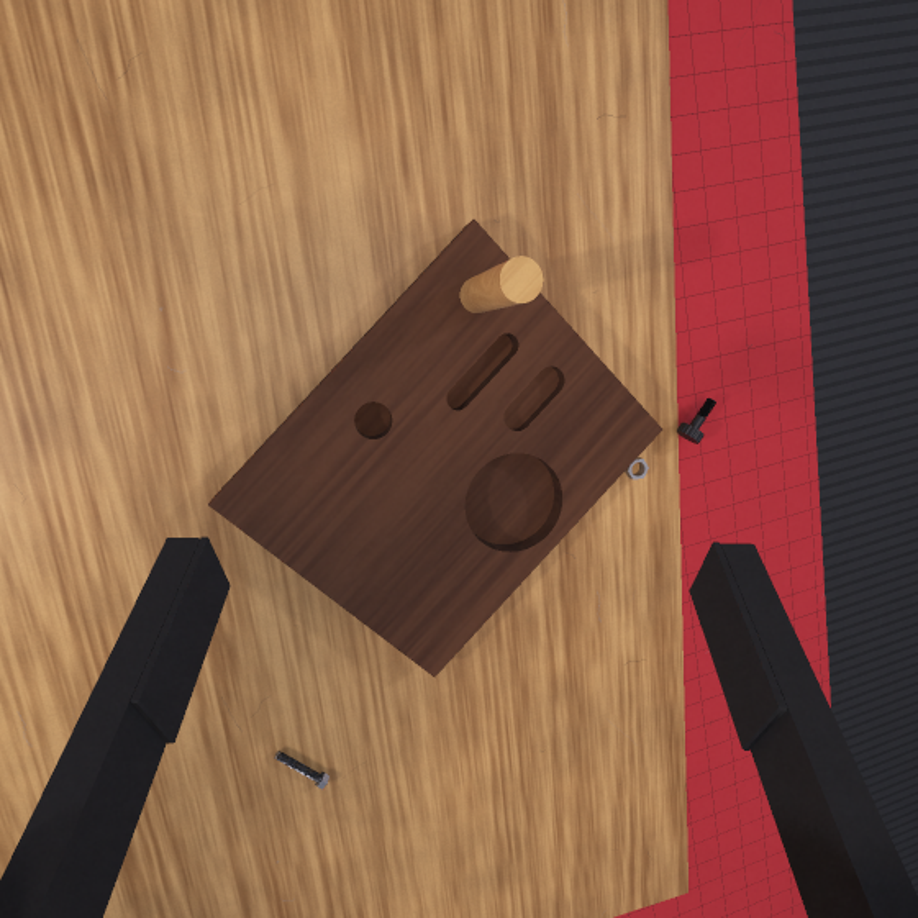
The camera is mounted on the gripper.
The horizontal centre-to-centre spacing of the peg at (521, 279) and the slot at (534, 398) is 4.9 centimeters.
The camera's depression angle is 73 deg.
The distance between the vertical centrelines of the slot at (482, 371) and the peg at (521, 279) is 3.1 centimeters.
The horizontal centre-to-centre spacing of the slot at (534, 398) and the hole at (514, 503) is 4.6 centimeters.
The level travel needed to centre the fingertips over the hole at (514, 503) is 6.1 centimeters.
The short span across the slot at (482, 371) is 1.0 centimeters.
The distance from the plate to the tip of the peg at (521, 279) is 5.6 centimeters.
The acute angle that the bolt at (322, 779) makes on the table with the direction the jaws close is 41 deg.
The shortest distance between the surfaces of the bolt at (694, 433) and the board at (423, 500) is 1.4 centimeters.
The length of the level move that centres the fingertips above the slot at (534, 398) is 6.5 centimeters.
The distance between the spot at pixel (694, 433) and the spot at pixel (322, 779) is 23.8 centimeters.
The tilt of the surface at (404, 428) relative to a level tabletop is 0 deg.
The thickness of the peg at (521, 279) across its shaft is 1.4 centimeters.
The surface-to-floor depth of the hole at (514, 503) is 1.0 centimeters.
